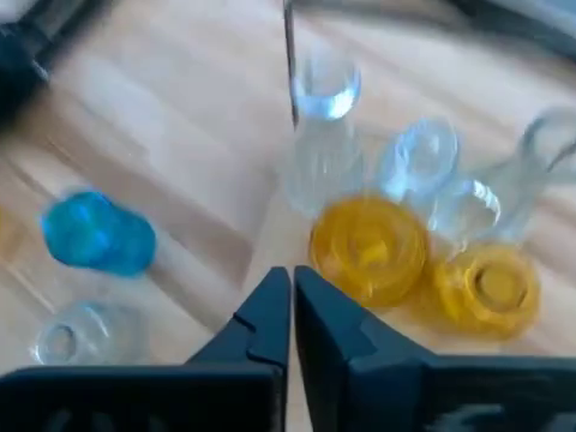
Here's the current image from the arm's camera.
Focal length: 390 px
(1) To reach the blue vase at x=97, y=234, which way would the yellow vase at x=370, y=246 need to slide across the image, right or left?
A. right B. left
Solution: B
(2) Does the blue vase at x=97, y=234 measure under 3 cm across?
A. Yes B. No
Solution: B
